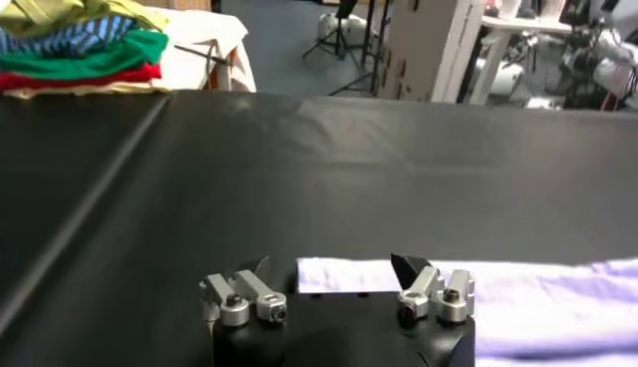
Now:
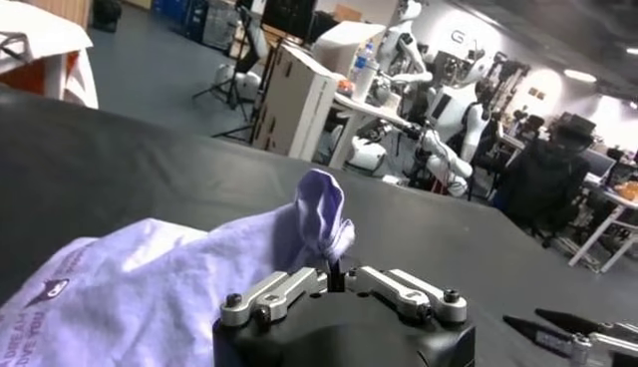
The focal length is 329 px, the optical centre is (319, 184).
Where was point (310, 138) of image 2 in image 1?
[454, 74]
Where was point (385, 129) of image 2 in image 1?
[529, 43]
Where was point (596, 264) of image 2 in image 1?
out of view
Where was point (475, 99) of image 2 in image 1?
out of view
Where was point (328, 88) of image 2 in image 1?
[474, 12]
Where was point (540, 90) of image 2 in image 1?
out of view
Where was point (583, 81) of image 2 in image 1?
out of view
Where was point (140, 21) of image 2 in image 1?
out of view
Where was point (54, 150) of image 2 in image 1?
[304, 142]
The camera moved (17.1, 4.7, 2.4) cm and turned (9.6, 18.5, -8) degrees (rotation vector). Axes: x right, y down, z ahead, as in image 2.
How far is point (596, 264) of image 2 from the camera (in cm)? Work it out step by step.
In image 1: out of view, so can't triangulate
Estimated depth: about 316.9 cm
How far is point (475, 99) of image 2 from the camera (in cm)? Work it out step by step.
In image 1: out of view, so can't triangulate
Estimated depth: about 189.6 cm
